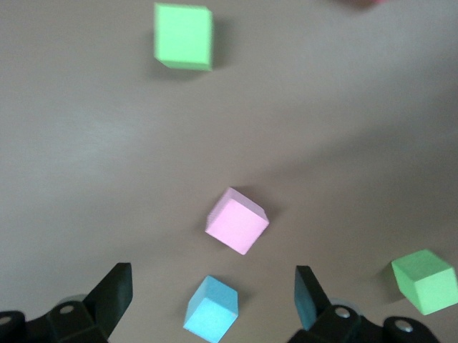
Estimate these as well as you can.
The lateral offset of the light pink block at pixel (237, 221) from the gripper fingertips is 19 mm right.
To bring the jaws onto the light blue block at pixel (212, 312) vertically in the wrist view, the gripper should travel 162 mm down.
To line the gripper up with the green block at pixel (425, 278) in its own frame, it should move 293 mm right and 109 mm down.
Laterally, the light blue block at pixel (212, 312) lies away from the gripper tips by 18 mm left.
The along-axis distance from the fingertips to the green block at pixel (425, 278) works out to 228 mm.
